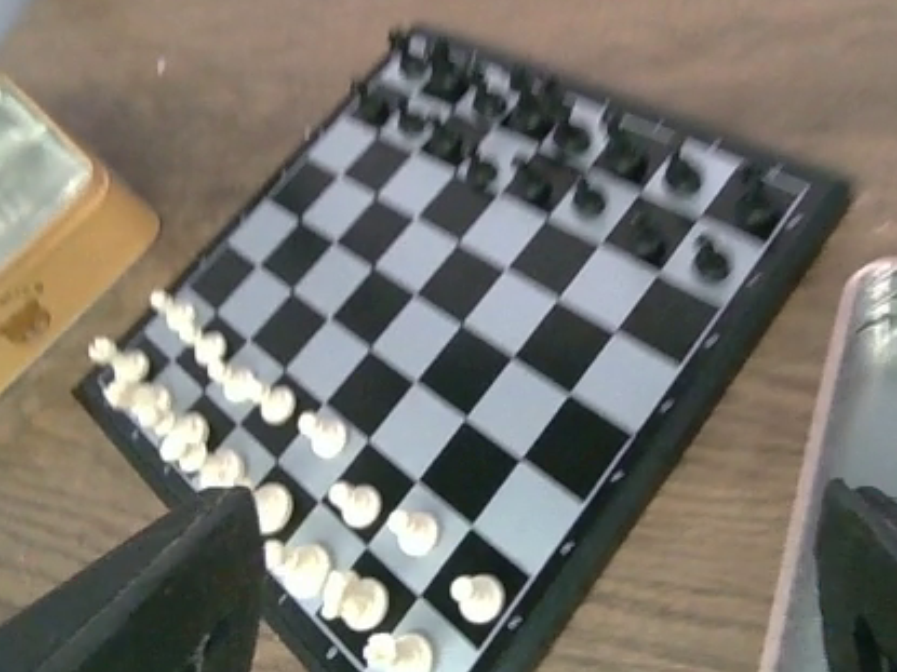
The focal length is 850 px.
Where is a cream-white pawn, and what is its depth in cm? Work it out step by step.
Location: (405, 657)
Opposite edges: (366, 662), (433, 662)
Span in pixels = 433 − 366 = 67 px
Real span ≈ 2.4 cm
Depth = focal length × real span / span in pixels = 850 × 2.4 / 67 = 30.4 cm
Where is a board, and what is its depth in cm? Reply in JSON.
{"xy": [448, 277], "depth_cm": 39.4}
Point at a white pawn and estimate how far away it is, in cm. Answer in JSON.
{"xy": [413, 528], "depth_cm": 32.2}
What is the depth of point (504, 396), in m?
0.349
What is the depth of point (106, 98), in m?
0.613
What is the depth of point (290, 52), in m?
0.566
